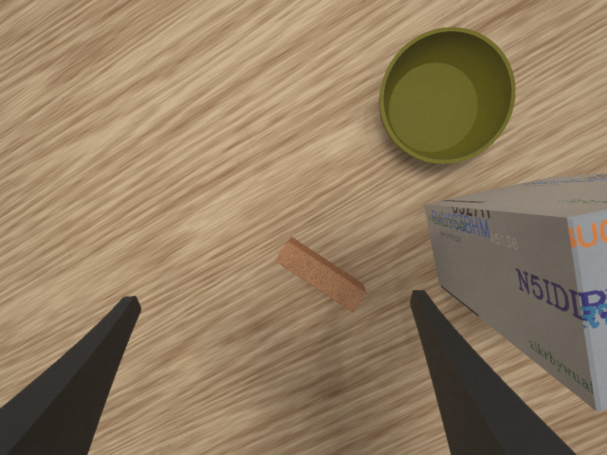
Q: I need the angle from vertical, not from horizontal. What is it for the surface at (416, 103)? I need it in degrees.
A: 90
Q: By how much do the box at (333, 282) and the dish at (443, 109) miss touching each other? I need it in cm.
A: 8
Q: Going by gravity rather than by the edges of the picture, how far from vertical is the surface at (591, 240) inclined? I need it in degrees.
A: 90
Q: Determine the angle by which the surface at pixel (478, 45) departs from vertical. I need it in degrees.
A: 8
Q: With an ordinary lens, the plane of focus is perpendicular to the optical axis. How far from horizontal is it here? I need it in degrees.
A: 7
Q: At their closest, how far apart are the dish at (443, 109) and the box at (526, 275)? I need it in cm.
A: 2
